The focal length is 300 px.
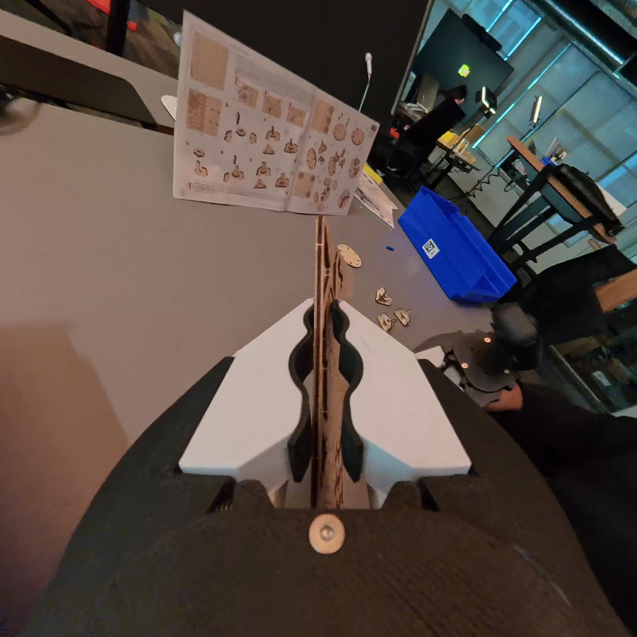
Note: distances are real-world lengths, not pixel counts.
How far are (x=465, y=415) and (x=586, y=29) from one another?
24.556 ft

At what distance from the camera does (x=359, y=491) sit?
10.89 inches

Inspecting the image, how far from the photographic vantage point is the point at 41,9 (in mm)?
1555

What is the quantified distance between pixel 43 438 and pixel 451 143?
4.738 m

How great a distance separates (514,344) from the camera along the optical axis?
0.261 meters

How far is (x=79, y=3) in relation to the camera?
195.6 centimetres

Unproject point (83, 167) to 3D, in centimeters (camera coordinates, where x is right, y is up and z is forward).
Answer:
(-23.8, 15.2, 32.3)

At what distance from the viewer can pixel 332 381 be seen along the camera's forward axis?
0.136 meters

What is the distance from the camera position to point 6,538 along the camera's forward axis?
15.4 cm

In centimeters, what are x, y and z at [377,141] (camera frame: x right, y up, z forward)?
(48.2, 140.3, 243.9)

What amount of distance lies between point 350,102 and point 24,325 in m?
0.521

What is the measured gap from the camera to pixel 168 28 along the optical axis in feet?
8.433

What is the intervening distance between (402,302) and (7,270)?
50.4cm

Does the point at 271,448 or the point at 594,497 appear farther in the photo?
the point at 594,497

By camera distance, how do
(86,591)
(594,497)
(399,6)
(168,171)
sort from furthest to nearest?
(399,6) → (168,171) → (594,497) → (86,591)

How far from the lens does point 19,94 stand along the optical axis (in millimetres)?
343

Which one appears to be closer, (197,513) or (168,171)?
(197,513)

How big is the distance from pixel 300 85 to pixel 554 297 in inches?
84.38

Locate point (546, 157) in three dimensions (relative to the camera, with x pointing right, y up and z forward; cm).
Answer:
(167.7, 116.9, 217.1)

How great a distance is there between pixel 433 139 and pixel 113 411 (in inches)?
117.75

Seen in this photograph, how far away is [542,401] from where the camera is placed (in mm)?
373

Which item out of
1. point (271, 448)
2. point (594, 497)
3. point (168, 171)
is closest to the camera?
point (271, 448)

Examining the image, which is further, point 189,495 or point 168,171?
point 168,171
